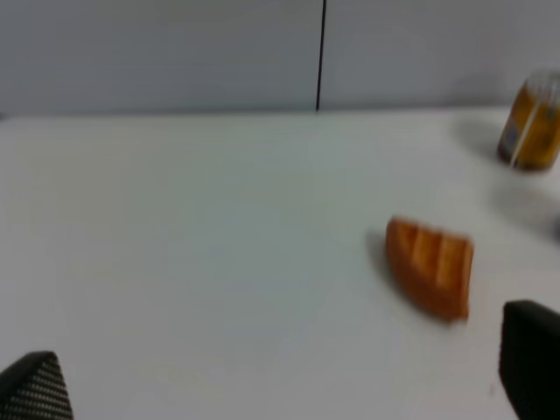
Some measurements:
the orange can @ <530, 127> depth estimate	56 cm
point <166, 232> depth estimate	48 cm
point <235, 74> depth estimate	64 cm
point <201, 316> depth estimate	41 cm
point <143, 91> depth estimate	65 cm
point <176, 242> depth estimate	47 cm
